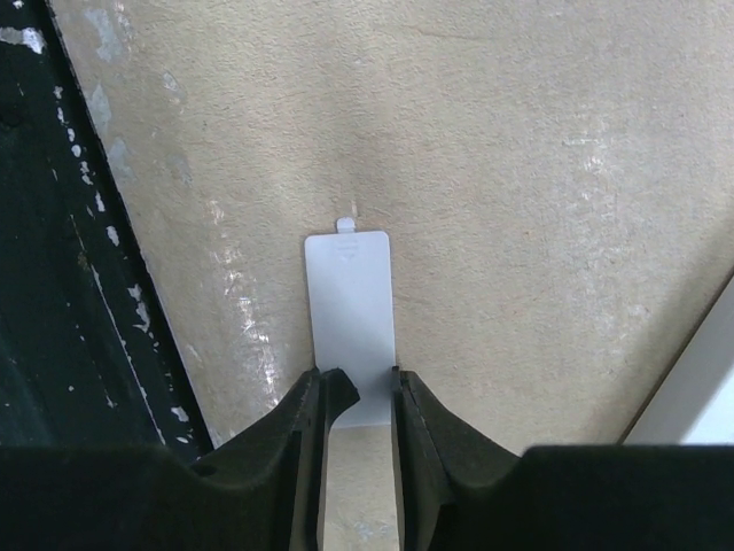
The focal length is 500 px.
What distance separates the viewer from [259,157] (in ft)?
0.448

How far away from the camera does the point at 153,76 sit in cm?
13.0

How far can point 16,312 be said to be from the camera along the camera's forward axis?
0.467ft

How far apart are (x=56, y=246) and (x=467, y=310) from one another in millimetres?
119

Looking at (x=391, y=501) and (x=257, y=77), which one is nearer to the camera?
(x=257, y=77)

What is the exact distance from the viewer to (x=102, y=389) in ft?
0.492

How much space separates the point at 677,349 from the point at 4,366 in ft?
0.672

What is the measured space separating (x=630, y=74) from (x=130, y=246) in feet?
0.476

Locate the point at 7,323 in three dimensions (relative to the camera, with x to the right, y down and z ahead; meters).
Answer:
(-0.104, 0.014, 0.143)

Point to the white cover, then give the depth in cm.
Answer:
(349, 297), 14.7 cm

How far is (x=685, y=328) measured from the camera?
0.152 metres

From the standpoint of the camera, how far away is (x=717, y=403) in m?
0.136

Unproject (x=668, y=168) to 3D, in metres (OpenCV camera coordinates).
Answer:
(0.085, -0.030, 0.139)

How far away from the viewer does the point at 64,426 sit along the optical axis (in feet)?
0.498

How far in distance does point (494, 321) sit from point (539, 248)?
0.083 ft

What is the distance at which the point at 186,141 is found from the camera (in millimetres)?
135

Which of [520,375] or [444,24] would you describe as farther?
[520,375]
